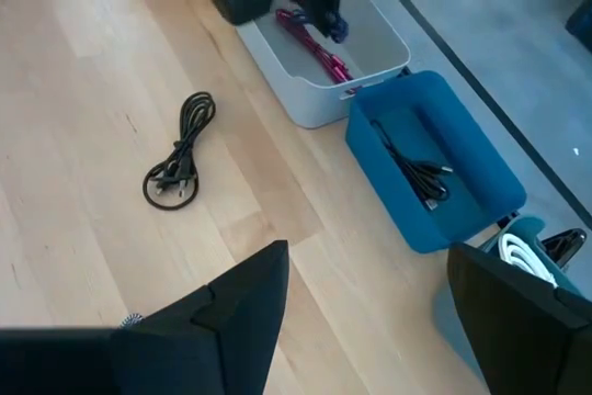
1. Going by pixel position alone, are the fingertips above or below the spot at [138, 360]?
above
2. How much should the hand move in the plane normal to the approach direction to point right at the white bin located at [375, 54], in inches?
1.4 inches right, 2.5 inches up
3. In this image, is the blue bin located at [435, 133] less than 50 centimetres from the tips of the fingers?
yep
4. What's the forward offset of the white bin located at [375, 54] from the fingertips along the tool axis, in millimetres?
375 millimetres
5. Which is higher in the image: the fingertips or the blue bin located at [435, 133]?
the blue bin located at [435, 133]
